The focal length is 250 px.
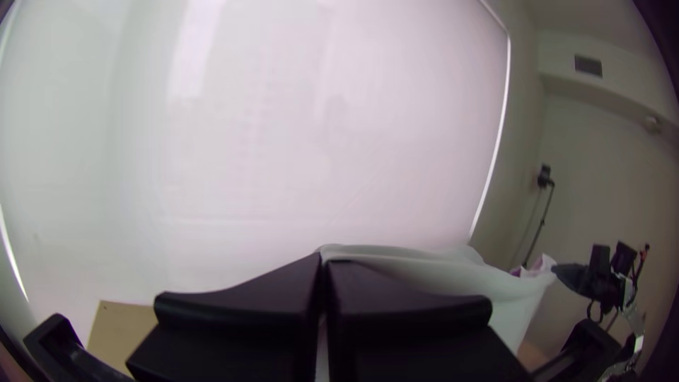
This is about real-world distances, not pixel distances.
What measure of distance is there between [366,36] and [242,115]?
35.8cm

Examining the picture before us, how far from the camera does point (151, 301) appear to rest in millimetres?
472

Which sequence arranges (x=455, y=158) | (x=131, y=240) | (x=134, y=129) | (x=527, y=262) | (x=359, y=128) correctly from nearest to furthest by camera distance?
(x=134, y=129)
(x=131, y=240)
(x=359, y=128)
(x=455, y=158)
(x=527, y=262)

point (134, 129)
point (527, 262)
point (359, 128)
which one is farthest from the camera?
point (527, 262)

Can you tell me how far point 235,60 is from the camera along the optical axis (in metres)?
0.411

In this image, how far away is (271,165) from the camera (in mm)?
527

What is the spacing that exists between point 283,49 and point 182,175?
1.106 feet

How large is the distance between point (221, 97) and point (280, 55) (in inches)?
5.94

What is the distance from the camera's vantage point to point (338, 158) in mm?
594

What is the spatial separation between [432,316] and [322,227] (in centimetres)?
60.5

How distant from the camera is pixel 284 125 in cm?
50.8

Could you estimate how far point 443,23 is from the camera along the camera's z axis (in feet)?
1.933

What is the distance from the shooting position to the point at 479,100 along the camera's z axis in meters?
0.786

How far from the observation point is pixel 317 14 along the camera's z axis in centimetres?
44.0

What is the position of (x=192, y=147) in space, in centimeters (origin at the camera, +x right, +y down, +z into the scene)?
(-26.3, -9.3, 43.5)

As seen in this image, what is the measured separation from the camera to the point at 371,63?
0.544 metres

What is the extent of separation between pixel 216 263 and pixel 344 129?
450 mm

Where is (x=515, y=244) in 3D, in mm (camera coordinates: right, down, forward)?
(1487, 394, 1443)

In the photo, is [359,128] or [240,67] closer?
[240,67]

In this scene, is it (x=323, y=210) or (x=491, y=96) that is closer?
(x=323, y=210)

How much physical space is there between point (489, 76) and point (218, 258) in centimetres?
118.9

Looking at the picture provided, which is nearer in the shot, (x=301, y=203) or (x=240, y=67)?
(x=240, y=67)

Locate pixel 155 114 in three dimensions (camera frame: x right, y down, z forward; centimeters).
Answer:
(-32.8, -15.5, 37.4)
